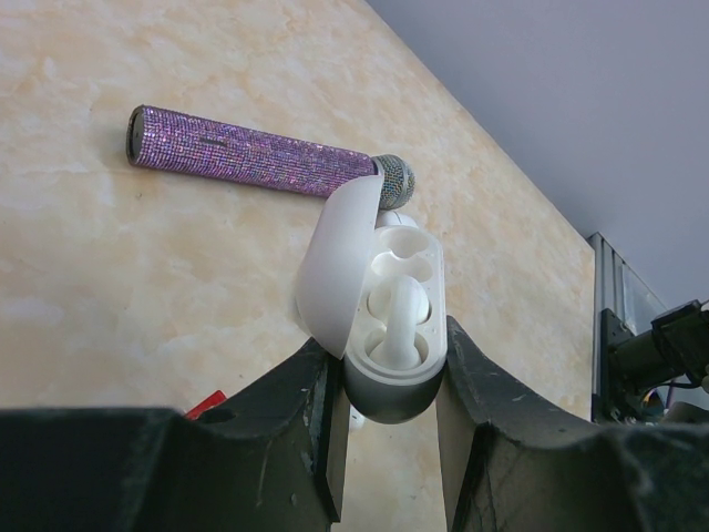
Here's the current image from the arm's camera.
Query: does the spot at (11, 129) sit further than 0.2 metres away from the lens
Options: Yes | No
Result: Yes
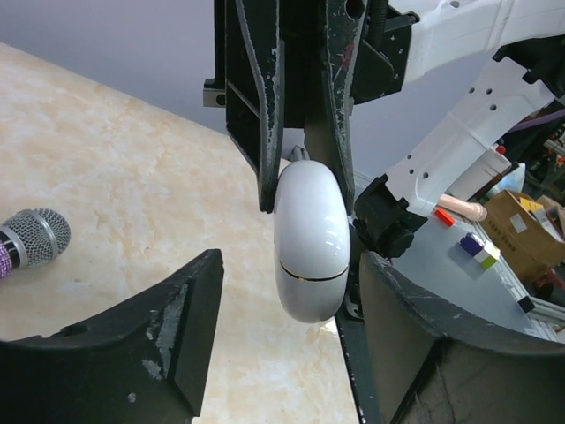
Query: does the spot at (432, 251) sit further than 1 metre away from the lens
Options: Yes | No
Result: No
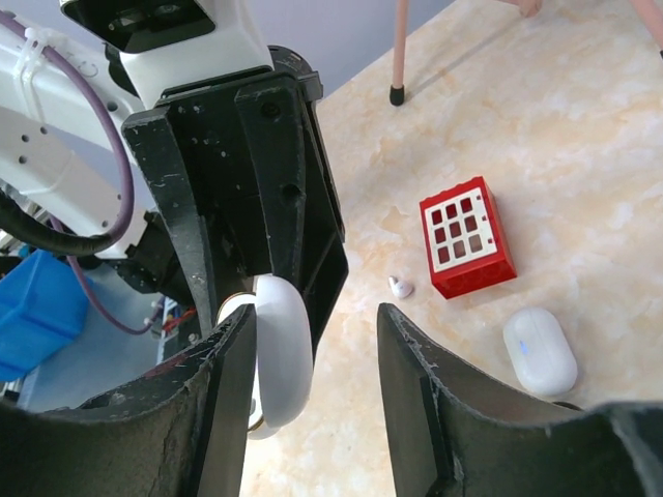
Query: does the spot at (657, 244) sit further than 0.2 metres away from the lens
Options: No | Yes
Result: Yes
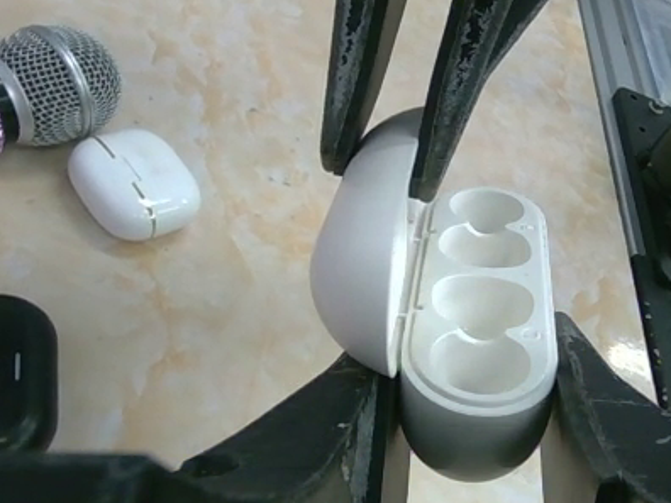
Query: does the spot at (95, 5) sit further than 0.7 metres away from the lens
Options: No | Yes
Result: No
